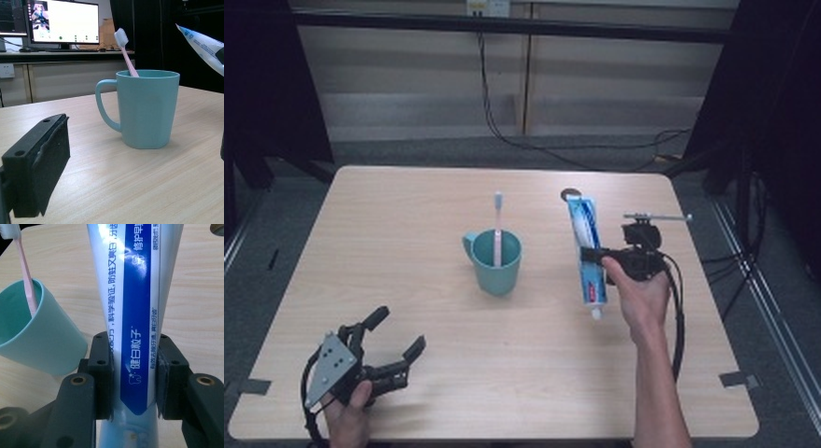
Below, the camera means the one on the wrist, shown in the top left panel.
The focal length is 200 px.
<question>Check whether the distance from the camera to the mug seen at (146, 109) is below 20 in.</question>
<answer>Yes</answer>
<question>What distance separates the surface at (121, 99) from the camera (inches)?</question>
<answer>10.6 in</answer>
<question>How far off is the surface at (7, 61) from whoever took this picture (inches)?</question>
<answer>47.3 in</answer>
<question>What's the spatial distance between the mug seen at (146, 109) and the surface at (158, 181) (inches)?</question>
<answer>3.5 in</answer>
<question>Is distance camera to the surface at (158, 181) smaller than 10 in?</question>
<answer>Yes</answer>
<question>Is it more than 5.1 in from the camera to the surface at (139, 72)?</question>
<answer>Yes</answer>
<question>In terms of distance to the camera, which is greater: the surface at (125, 66) or the surface at (32, 75)?</question>
<answer>The surface at (125, 66)</answer>
